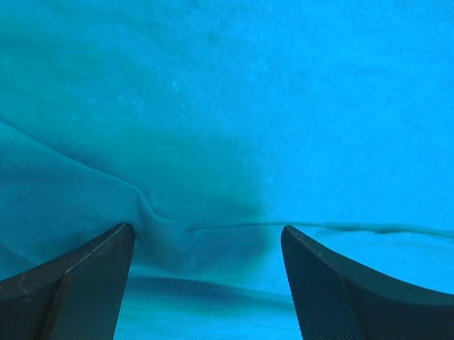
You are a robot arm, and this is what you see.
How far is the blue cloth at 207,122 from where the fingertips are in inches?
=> 2
